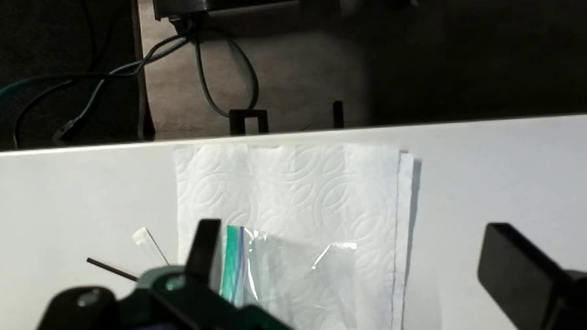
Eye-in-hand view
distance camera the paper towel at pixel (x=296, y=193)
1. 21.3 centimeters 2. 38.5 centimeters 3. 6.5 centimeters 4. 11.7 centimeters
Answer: 2
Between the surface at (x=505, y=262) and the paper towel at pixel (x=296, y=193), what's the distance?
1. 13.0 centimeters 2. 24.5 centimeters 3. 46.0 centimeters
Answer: 2
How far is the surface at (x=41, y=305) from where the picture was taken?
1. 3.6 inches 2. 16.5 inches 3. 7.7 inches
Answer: 2
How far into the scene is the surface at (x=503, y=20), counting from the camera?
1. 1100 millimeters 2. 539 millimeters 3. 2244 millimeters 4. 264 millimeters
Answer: 1
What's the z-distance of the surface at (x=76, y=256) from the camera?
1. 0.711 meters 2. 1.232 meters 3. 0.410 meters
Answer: 3
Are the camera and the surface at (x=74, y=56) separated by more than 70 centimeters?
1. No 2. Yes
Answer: 2
